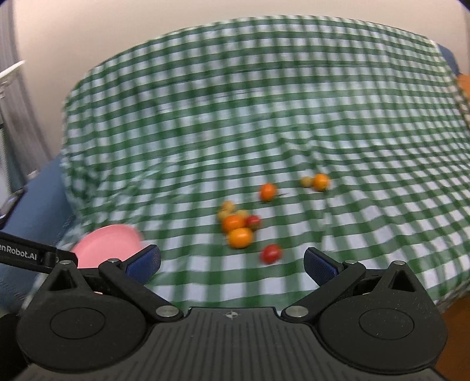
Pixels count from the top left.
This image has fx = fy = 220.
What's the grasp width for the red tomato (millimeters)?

41

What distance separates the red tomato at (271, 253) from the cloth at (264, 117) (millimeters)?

479

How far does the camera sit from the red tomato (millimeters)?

382

